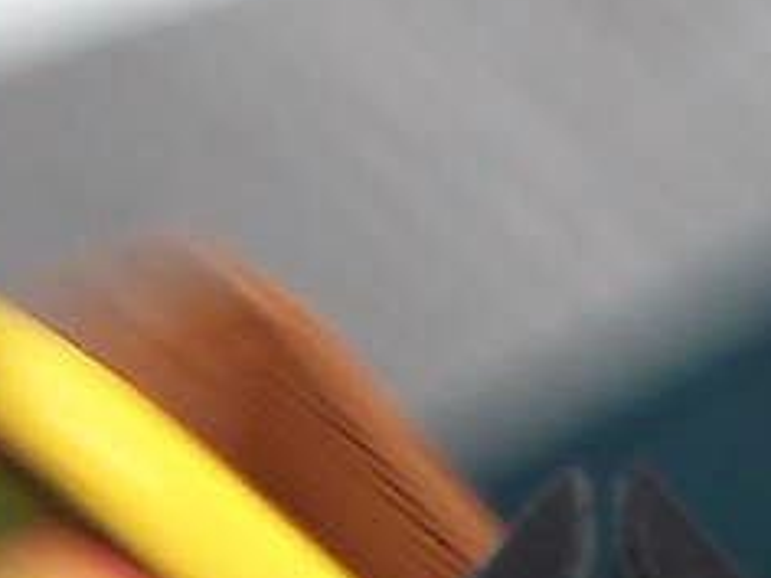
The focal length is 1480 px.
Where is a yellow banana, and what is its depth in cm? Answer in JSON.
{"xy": [76, 426], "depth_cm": 44.7}
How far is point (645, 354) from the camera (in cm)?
59.8
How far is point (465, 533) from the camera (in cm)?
44.2
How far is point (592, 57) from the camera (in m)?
0.778
